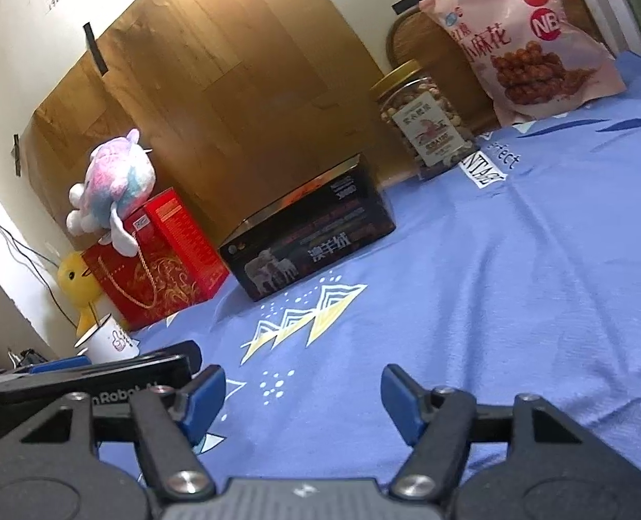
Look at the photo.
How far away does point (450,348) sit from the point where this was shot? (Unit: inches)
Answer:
8.6 in
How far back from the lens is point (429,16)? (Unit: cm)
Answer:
48.9 cm
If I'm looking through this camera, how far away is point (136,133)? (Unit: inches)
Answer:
23.7 in
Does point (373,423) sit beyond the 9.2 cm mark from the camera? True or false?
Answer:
true
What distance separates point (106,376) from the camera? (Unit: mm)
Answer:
110 mm
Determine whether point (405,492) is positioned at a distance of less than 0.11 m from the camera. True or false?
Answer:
true
